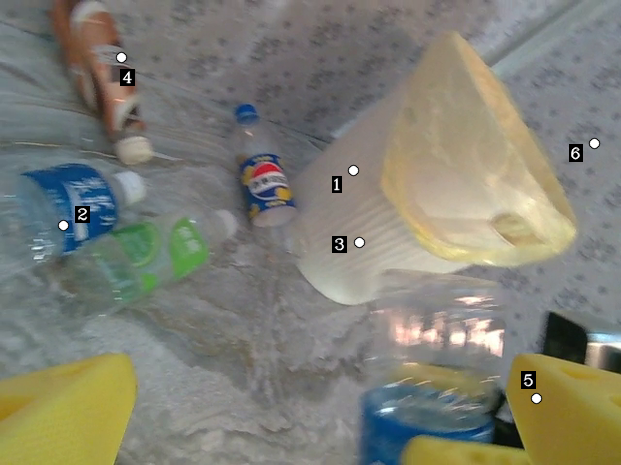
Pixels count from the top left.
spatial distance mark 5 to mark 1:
372 millimetres
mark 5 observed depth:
81 millimetres
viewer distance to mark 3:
449 millimetres
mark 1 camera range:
437 millimetres
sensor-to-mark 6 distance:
588 millimetres
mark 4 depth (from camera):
384 millimetres
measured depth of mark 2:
276 millimetres
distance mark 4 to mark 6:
666 millimetres
